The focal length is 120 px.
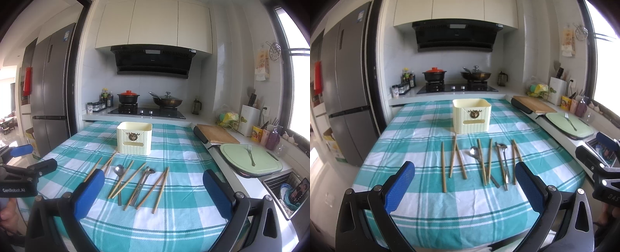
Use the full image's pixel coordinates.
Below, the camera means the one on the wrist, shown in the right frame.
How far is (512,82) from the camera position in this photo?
3.955ft

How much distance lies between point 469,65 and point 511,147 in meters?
1.227

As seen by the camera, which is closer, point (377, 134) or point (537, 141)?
point (537, 141)

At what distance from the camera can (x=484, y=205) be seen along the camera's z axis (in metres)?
0.245

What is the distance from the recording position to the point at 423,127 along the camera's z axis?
1.874 feet

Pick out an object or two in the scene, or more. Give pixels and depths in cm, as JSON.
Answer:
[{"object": "cream ribbed box", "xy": [471, 116], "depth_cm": 49.1}, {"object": "teal-and-white checked cloth", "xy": [426, 209], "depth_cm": 22.8}]

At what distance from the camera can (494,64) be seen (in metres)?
1.350

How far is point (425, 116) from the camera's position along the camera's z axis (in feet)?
2.279

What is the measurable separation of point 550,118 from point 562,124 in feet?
0.261

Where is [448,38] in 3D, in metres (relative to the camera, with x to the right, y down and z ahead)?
(-0.166, -0.961, 1.007)

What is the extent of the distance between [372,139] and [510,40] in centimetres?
183.1

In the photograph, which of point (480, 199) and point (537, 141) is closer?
point (480, 199)

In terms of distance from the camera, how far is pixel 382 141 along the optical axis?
1.489 feet

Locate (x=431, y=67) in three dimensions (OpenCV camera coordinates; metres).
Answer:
(-0.395, -0.731, 1.273)

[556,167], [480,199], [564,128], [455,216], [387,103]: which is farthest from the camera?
[387,103]

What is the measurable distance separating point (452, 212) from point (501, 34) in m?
1.763

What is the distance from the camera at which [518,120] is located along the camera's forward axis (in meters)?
0.654

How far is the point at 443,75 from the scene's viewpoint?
109.3 cm
